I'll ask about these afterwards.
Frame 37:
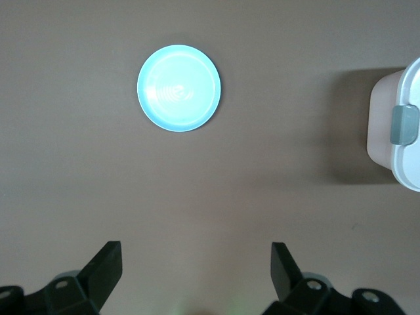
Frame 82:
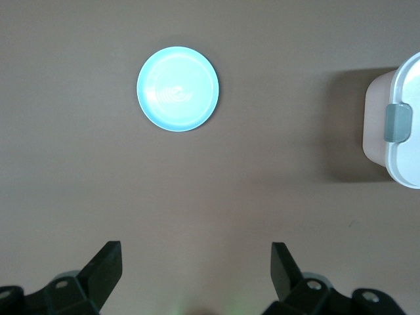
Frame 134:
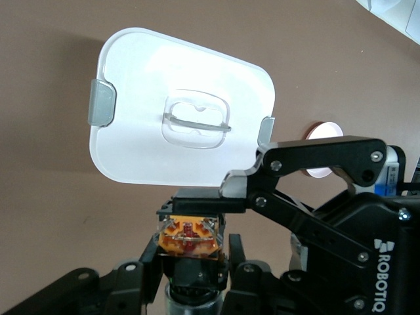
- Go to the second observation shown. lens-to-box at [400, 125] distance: 17in.
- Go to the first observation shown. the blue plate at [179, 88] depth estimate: 22in.
